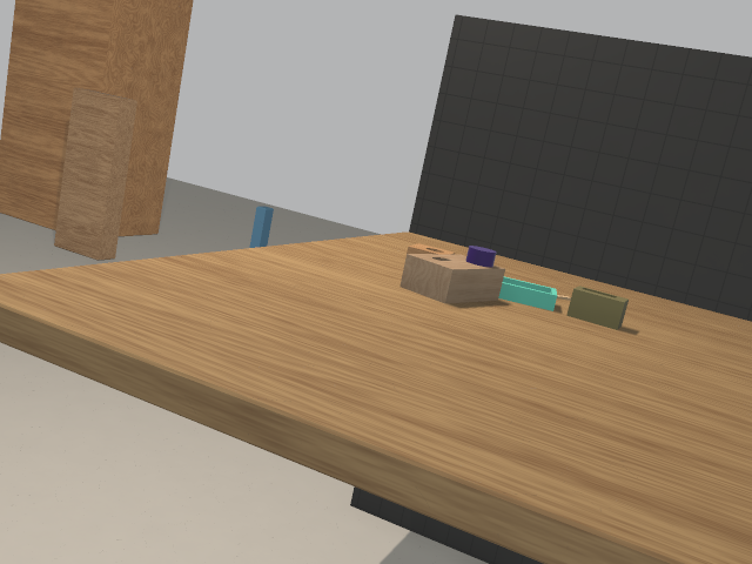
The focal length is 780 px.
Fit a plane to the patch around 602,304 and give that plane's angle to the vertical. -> 0°
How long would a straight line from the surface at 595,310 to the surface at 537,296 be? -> 74 mm
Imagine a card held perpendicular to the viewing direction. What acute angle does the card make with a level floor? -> 79°
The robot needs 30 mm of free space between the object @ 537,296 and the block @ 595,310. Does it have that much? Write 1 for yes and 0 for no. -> 0
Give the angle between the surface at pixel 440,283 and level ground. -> 90°
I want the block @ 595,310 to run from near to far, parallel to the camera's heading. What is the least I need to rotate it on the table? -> 66°
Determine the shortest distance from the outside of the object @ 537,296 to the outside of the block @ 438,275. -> 10 mm
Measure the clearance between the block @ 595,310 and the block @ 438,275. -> 89 mm
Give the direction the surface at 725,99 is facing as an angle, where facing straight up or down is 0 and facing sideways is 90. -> 90°
